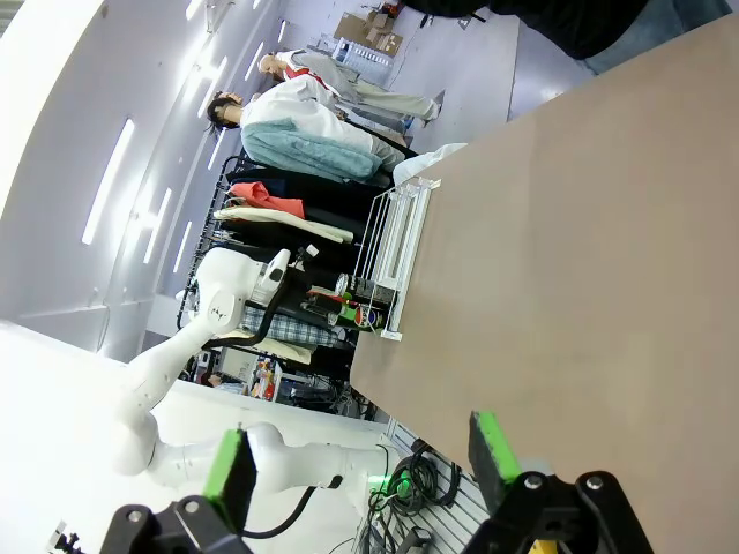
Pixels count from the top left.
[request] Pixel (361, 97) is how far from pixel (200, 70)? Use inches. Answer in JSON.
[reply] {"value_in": 90.4}
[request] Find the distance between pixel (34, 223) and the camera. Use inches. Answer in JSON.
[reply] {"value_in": 83.6}
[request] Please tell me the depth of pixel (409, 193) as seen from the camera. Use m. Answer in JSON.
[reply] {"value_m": 1.058}
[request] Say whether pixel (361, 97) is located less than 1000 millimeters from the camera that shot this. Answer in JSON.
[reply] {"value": false}
